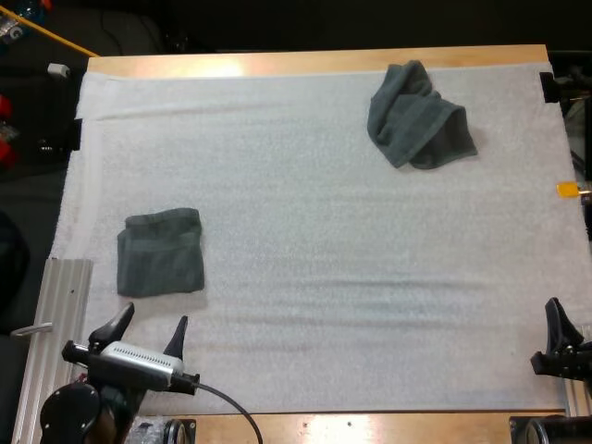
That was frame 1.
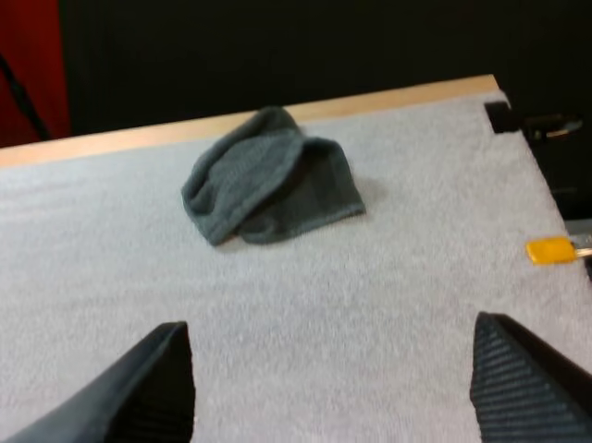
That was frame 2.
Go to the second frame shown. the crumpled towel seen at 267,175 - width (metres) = 0.174
